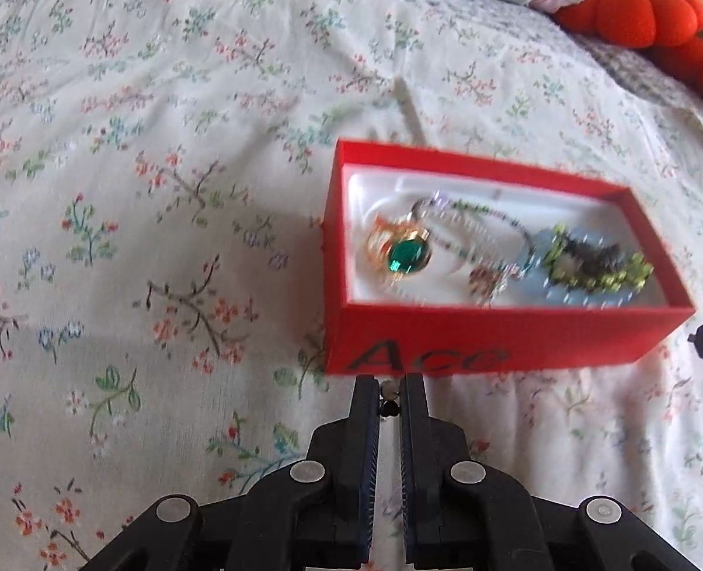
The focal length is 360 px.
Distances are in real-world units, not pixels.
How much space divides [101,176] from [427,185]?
0.191 metres

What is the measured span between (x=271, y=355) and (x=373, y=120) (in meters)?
0.201

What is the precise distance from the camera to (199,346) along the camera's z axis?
0.577 feet

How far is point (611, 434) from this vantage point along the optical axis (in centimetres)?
18.1

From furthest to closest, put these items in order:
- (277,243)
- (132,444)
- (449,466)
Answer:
(277,243) → (132,444) → (449,466)

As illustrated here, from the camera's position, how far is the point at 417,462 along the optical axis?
81 mm

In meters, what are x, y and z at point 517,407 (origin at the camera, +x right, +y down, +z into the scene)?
(0.076, 0.058, 0.184)

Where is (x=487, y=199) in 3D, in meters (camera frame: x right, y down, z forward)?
(0.071, -0.045, 0.214)

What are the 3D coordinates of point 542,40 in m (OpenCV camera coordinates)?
(0.243, -0.322, 0.454)

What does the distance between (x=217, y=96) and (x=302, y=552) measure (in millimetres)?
324

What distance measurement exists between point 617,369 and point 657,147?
38.0 cm

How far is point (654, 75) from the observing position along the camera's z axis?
0.543 meters

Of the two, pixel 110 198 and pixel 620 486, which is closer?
pixel 620 486

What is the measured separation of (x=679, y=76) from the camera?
0.590 m

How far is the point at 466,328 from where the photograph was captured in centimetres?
15.9

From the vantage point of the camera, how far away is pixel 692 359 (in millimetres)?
221

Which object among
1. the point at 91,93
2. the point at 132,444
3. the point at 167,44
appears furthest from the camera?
the point at 167,44

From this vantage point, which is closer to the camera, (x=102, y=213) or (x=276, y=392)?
(x=276, y=392)

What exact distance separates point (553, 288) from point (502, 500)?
13.6cm

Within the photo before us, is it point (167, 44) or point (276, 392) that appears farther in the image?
point (167, 44)

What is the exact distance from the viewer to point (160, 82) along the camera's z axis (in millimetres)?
301

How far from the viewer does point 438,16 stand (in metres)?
0.396

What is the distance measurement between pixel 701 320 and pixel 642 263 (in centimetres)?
13.4
